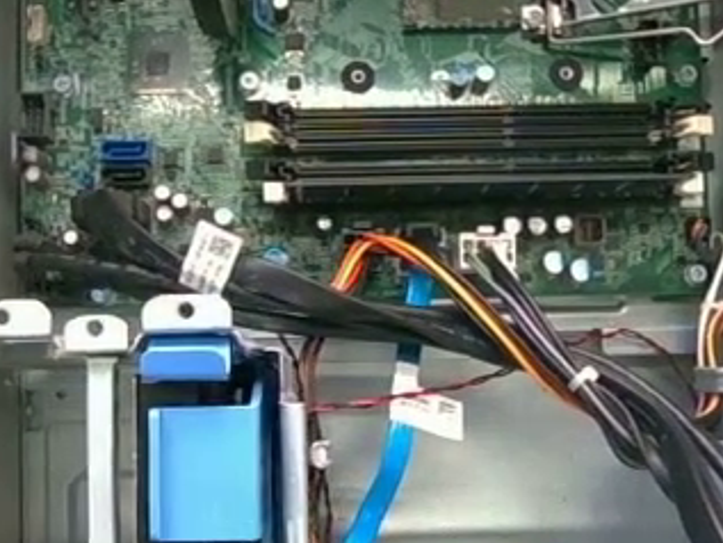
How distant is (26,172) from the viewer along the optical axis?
31.3cm

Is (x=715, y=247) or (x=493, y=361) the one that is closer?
(x=493, y=361)

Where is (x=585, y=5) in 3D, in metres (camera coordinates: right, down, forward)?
(0.078, -0.093, 0.328)

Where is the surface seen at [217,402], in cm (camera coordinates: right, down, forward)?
(-2.9, 2.7, 18.2)

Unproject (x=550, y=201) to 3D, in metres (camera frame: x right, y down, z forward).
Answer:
(0.066, -0.024, 0.324)

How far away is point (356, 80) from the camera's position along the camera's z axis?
329 mm

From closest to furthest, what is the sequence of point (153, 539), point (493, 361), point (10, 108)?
point (153, 539), point (493, 361), point (10, 108)

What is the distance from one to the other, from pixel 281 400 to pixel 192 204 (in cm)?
14.6

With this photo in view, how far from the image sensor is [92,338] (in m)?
0.174

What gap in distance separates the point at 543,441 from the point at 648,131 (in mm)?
117

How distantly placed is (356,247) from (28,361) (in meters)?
0.114

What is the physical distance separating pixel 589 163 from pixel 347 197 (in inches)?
3.37

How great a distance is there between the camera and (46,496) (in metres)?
0.319

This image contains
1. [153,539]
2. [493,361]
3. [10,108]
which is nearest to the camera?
[153,539]

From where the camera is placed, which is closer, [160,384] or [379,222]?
[160,384]

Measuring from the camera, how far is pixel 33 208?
0.317m

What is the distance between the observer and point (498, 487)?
33.3cm

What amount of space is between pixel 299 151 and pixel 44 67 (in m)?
0.098

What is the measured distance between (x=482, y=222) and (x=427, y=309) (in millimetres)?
58

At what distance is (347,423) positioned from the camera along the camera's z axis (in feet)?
1.080

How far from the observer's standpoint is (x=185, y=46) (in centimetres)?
32.6

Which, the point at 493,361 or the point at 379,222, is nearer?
the point at 493,361

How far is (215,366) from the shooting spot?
0.561 ft
